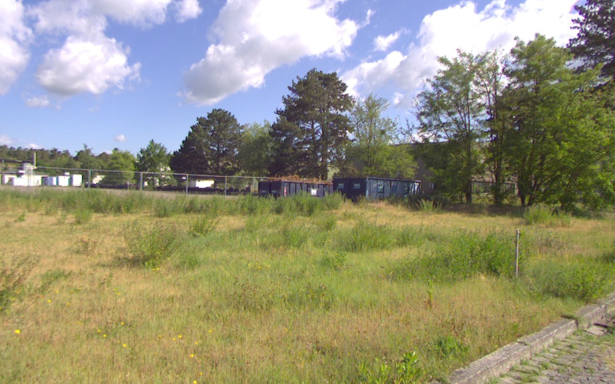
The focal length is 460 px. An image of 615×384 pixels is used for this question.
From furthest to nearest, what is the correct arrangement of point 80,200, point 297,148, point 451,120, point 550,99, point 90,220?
point 297,148 > point 451,120 > point 550,99 > point 80,200 > point 90,220

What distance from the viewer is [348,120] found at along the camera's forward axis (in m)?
67.2

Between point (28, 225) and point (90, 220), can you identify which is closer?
point (28, 225)

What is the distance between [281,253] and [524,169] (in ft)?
75.0

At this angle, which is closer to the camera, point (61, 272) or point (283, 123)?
point (61, 272)

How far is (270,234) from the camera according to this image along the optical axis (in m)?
11.7

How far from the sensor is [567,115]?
25.3 meters

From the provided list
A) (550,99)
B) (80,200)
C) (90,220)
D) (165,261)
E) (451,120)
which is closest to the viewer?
(165,261)

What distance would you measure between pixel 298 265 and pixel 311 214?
31.2ft

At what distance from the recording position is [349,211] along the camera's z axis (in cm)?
2228

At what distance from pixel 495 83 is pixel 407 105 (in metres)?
6.58

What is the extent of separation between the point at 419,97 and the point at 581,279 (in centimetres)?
2689

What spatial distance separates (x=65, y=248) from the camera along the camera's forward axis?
890cm

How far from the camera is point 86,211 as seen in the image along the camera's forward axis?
14.1m

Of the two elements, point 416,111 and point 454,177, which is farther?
point 416,111

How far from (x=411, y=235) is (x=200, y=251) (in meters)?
6.68

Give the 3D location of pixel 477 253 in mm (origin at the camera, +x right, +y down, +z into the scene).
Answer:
(2815, 993, 8061)

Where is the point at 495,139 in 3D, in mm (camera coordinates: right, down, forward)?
(11505, -3150, 29954)

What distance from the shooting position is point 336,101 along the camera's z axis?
71.4 metres

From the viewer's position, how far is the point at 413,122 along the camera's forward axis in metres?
31.0

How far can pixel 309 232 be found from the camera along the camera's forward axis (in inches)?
487

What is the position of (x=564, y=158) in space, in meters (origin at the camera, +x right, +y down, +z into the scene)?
(13.11, -1.67, 25.31)

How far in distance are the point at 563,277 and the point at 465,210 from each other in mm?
20241
